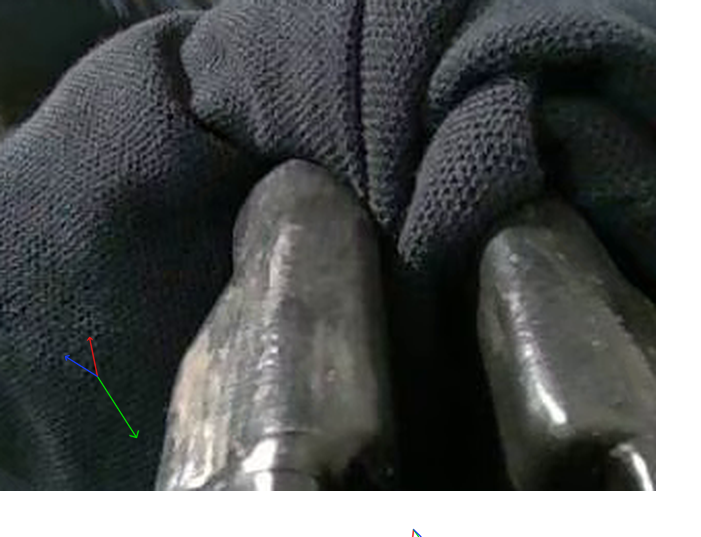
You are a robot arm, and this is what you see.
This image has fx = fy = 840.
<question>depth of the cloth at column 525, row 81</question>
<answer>7.3 cm</answer>
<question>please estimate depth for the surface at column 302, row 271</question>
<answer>6.7 cm</answer>
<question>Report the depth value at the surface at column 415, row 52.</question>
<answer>7.6 cm</answer>
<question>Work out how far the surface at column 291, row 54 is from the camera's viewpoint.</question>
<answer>8.3 cm</answer>
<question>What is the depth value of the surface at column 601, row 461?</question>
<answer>5.8 cm</answer>
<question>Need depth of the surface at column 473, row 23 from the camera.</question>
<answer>7.7 cm</answer>
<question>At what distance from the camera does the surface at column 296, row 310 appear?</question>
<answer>6.3 cm</answer>
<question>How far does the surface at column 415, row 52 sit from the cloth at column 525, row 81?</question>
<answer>1.0 cm</answer>
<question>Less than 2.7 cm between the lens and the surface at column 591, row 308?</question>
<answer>no</answer>
